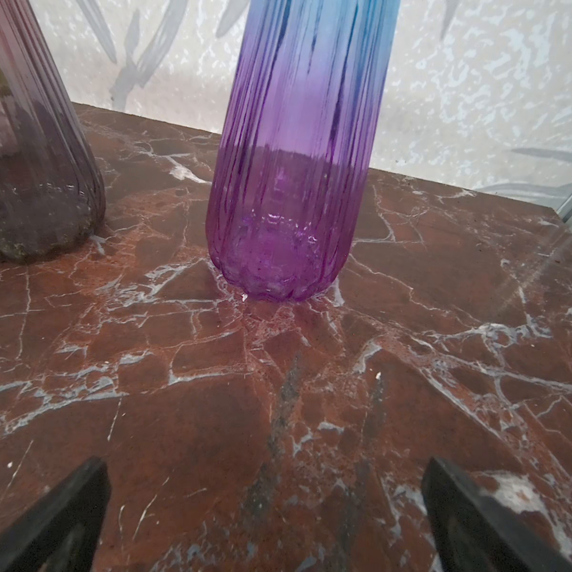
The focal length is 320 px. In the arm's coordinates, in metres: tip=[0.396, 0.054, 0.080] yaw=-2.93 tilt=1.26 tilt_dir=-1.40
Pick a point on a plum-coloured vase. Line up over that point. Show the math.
Plum-coloured vase: at (314, 52)
Going straight down, the gripper lands at: (238, 529)
Error right in the picture ≈ 0.016 m
Error up in the picture ≈ 0.141 m
Picture right, in the arm's axes = (cos(yaw), sin(yaw)) = (cos(-2.93), sin(-2.93)) = (-0.978, -0.210)
Picture up, in the arm's axes = (-sin(yaw), cos(yaw)) = (0.210, -0.978)
Move = error right × picture right + error up × picture up = 0.016 × (-0.978, -0.210) + 0.141 × (0.210, -0.978) = (0.014, -0.141) m
Target = tip + move = (0.396, 0.054) + (0.014, -0.141) = (0.410, -0.087) m
Length of the move = √(0.014² + (-0.141)²) = 0.142 m
Lined up to begin with (within 0.02 m)? 0.142 ≥ 0.02, so no
